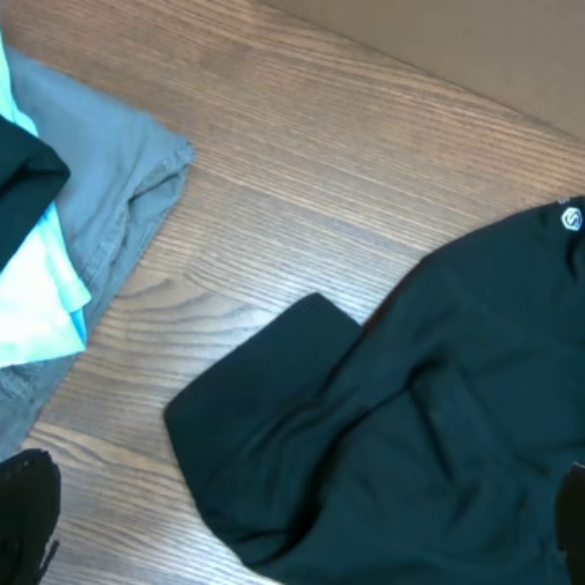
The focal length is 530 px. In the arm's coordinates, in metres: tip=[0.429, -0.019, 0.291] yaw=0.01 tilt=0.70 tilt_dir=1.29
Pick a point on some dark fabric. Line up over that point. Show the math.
Dark fabric: pixel (381, 444)
Where the gripper would land: (212, 424)
Offset right in the image ≈ 0.122 m
Offset up in the image ≈ -0.014 m
Image right, in the arm's axes = (cos(yaw), sin(yaw)) = (cos(0.01), sin(0.01)) = (1.000, 0.010)
Image up, in the arm's axes = (-sin(yaw), cos(yaw)) = (-0.010, 1.000)
Move = offset right * image right + offset up * image up = 0.122 * (1.000, 0.010) + (-0.014) * (-0.010, 1.000) = (0.122, -0.013) m
Goal = tip + move = (0.429, -0.019) + (0.122, -0.013) = (0.551, -0.032) m
Length of the move = sqrt(0.122^2 + (-0.013)^2) = 0.123 m
Lined up before moving (within 0.02 m)? 0.123 >= 0.02, so no
